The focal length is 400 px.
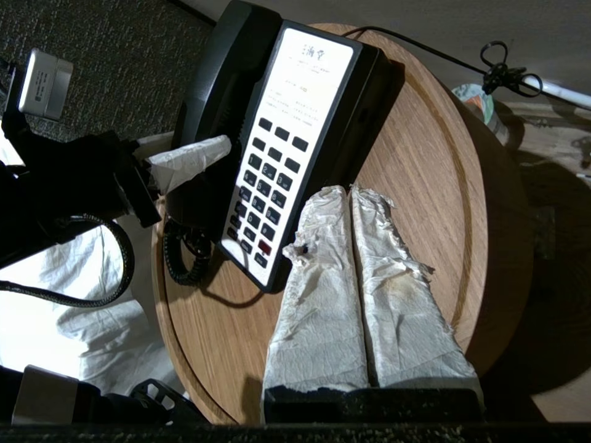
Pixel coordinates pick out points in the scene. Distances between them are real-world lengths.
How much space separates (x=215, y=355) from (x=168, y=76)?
0.435 m

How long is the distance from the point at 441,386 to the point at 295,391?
2.5cm

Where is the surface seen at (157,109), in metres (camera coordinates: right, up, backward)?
(-0.215, 0.175, -0.629)

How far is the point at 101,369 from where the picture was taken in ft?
2.291

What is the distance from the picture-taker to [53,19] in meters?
0.508

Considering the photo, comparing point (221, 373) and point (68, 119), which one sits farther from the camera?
point (68, 119)

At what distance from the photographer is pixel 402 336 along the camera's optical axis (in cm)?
7.5

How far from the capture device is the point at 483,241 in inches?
9.42

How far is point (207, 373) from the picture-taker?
0.433m

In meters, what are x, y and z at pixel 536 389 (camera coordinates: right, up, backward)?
(0.446, -0.312, -0.711)

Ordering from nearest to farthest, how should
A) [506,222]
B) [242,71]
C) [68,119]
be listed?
[506,222] → [242,71] → [68,119]

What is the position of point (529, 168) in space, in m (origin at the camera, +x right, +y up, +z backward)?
(0.444, 0.100, -0.736)

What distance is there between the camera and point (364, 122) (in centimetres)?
29.5

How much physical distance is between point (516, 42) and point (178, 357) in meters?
0.559

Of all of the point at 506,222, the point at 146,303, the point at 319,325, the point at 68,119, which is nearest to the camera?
the point at 319,325

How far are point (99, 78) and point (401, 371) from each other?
2.018 ft

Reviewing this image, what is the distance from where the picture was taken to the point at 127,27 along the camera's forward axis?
1.860 ft

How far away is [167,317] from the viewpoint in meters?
0.488

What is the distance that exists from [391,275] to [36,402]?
566 mm

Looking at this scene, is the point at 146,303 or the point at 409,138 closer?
the point at 409,138

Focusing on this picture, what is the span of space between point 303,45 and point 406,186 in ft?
0.422

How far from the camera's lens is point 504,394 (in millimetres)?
750

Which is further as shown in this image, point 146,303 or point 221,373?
point 146,303
